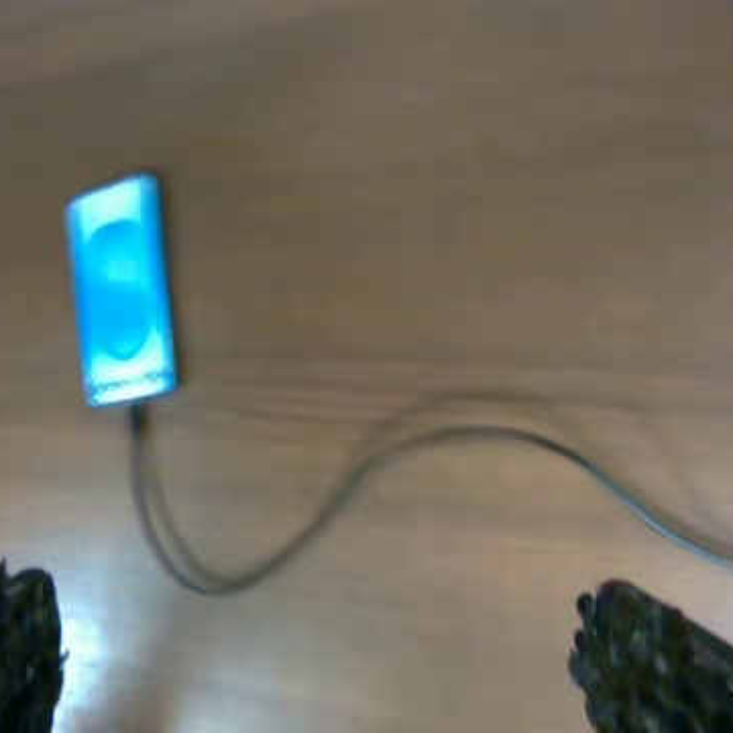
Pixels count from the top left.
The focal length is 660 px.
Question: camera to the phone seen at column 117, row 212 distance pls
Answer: 481 millimeters.

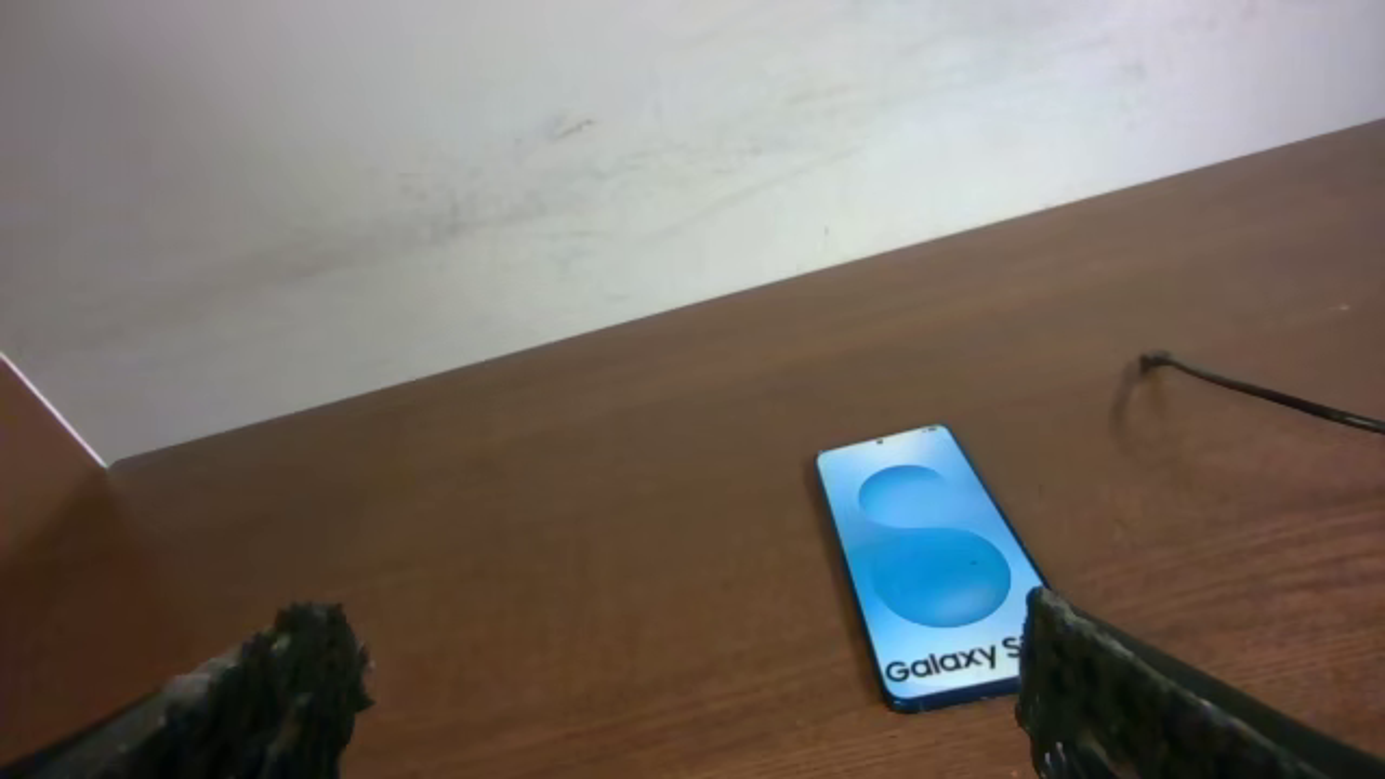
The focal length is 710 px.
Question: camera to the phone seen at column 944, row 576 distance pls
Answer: 297 millimeters.

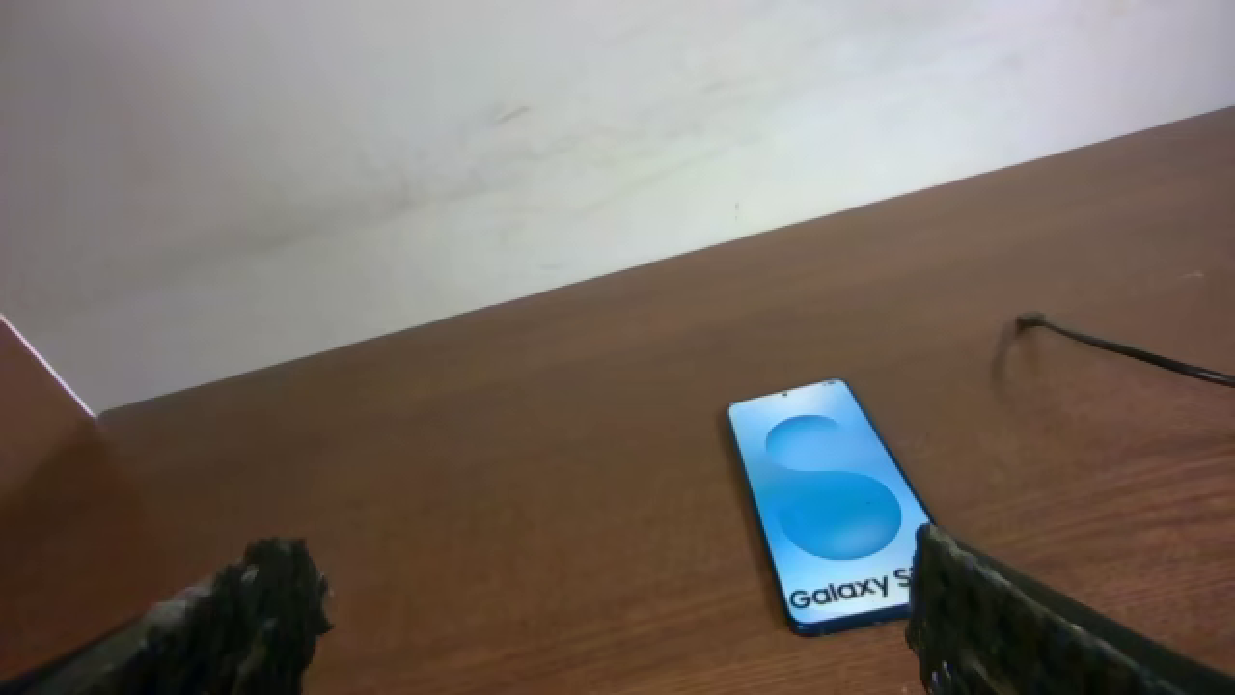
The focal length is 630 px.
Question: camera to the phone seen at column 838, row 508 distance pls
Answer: 301 millimeters.

